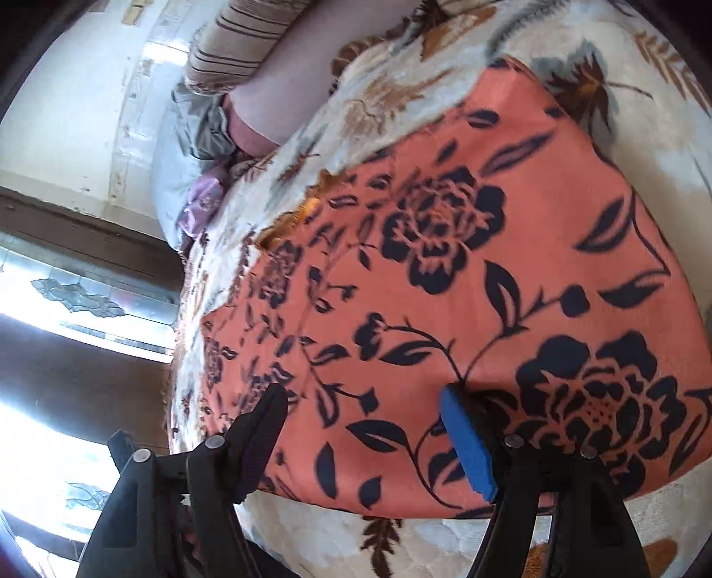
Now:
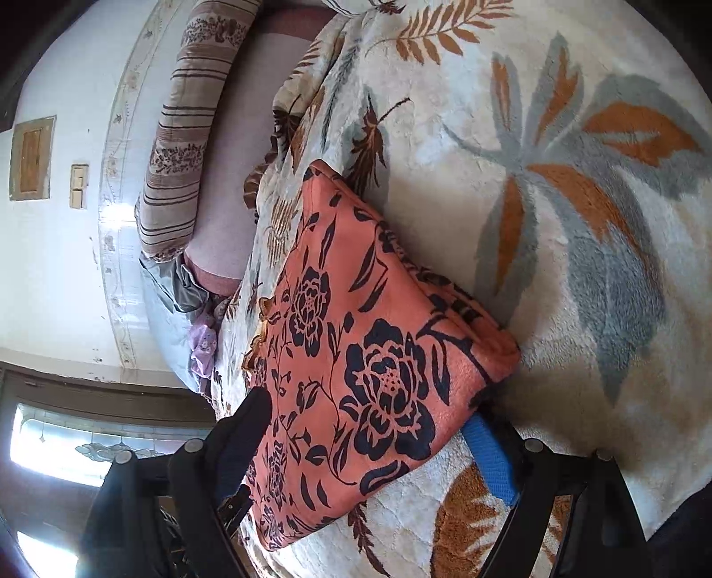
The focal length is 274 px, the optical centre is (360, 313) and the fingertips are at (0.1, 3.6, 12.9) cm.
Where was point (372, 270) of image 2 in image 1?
[623, 239]
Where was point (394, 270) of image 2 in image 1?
[679, 284]
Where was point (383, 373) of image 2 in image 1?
[596, 398]
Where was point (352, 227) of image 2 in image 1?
[584, 161]
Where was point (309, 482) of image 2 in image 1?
[345, 465]
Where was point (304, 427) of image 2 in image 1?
[367, 386]
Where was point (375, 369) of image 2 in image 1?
[590, 388]
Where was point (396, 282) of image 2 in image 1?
[678, 300]
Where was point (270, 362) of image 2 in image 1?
[312, 255]
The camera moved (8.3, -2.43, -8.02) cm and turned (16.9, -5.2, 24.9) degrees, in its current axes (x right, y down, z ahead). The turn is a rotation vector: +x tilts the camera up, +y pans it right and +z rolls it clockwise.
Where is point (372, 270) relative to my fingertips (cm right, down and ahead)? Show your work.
In image 1: (623, 239)
Lens distortion: too large to triangulate
Depth: about 14.0 cm
Right of the camera = (x - centre x) * depth / focal length = (372 - 360) * 14.0 / 274 = 0.6 cm
Down from the camera = (y - centre y) * depth / focal length = (270 - 313) * 14.0 / 274 = -2.2 cm
Offset = (right, down, depth) - fingertips = (0.6, -2.2, 14.0) - (0.1, 3.6, 12.9) = (0.5, -5.8, 1.1) cm
If I closed now, would that point be between the fingertips? no
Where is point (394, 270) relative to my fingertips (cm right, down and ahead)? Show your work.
In image 1: (679, 284)
Lens distortion: too large to triangulate
Depth: about 12.4 cm
Right of the camera = (x - centre x) * depth / focal length = (394 - 360) * 12.4 / 274 = 1.5 cm
Down from the camera = (y - centre y) * depth / focal length = (270 - 313) * 12.4 / 274 = -1.9 cm
Offset = (right, down, depth) - fingertips = (1.5, -1.9, 12.4) - (0.1, 3.6, 12.9) = (1.4, -5.5, -0.5) cm
If I closed now, would that point be between the fingertips? no
